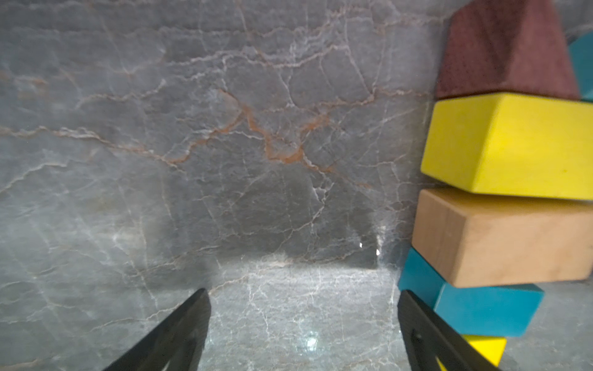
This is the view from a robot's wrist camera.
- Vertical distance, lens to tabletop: 86 mm.
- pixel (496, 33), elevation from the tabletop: 18 mm.
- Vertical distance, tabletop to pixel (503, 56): 22 mm.
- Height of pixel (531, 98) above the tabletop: 28 mm.
